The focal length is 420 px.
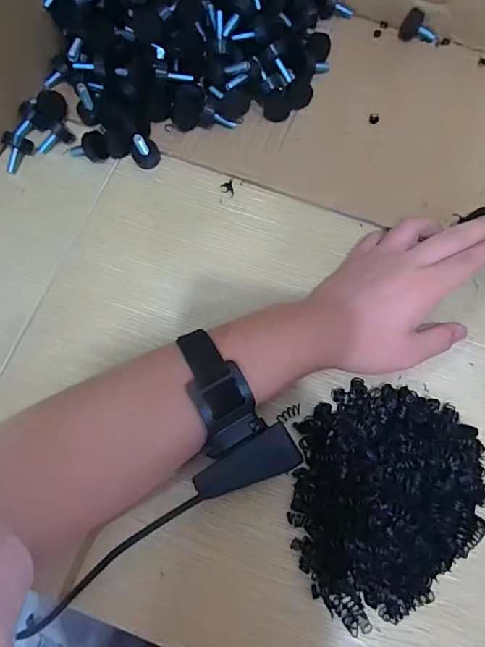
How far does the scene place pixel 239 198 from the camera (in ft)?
1.238

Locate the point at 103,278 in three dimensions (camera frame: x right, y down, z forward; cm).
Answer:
(-11.6, -3.7, 34.8)

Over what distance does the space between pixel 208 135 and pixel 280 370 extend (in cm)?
24.7

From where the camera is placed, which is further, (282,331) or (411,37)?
(411,37)

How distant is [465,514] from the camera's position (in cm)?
27.8

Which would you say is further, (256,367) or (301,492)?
(301,492)

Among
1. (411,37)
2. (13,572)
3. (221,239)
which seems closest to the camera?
(13,572)

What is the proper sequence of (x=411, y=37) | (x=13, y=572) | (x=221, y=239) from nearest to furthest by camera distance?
1. (x=13, y=572)
2. (x=221, y=239)
3. (x=411, y=37)

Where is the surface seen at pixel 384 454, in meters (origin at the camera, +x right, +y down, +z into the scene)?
(0.097, 0.090, 0.285)

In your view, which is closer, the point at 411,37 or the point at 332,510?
the point at 332,510

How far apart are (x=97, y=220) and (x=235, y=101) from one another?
0.167 meters

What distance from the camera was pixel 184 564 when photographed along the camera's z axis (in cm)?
28.7

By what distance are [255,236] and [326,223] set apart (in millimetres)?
65

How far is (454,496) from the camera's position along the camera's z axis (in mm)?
275

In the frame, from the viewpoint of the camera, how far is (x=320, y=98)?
0.397 meters

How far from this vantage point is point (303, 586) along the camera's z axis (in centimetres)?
28.0

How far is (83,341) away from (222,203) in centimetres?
17.0

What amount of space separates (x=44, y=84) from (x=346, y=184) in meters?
0.300

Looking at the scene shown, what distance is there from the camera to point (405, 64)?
1.341 ft

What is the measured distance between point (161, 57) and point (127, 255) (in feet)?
0.623

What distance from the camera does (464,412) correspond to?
1.054 ft

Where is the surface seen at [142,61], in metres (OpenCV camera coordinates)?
(-0.087, -0.228, 0.363)

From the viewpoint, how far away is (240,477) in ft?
0.921
